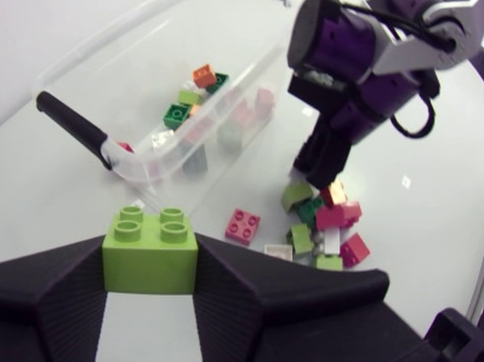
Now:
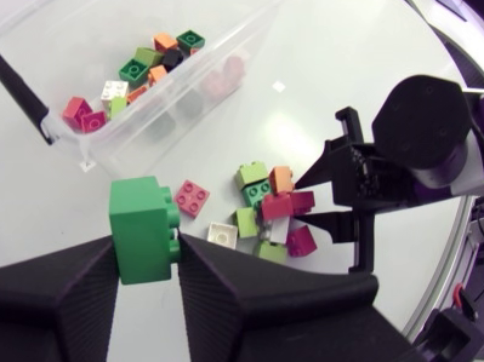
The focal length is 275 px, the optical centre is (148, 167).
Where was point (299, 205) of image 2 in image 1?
[349, 215]
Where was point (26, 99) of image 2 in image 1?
[82, 129]
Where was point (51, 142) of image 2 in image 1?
[111, 167]
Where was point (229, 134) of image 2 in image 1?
[270, 163]
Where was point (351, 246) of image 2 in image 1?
[401, 248]
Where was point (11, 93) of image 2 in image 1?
[67, 128]
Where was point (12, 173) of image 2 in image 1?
[61, 223]
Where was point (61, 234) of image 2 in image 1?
hidden
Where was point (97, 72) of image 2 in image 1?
[137, 119]
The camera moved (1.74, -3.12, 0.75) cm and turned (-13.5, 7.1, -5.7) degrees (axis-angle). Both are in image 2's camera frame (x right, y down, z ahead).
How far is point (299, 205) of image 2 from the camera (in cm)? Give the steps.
Same point in image 1: (349, 215)
Lens distortion: too large to triangulate
Depth by eye ≈ 27.2 cm
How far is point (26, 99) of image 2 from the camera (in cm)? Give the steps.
Same point in image 1: (82, 129)
Lens distortion: too large to triangulate
Depth by eye ≈ 17.1 cm
